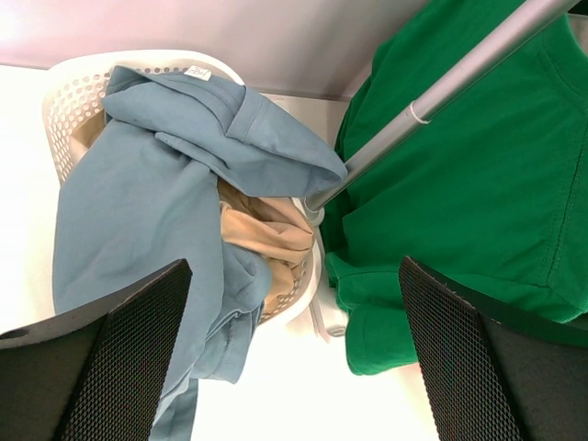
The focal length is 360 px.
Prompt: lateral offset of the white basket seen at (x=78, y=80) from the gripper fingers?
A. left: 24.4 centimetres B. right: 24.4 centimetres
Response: A.

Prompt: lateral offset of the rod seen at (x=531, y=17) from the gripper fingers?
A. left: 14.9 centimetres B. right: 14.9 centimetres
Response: B.

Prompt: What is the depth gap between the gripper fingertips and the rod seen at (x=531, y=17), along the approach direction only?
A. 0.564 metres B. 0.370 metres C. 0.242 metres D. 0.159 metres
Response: D.

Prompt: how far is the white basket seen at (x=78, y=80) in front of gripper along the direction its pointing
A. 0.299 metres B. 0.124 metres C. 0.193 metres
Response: A.

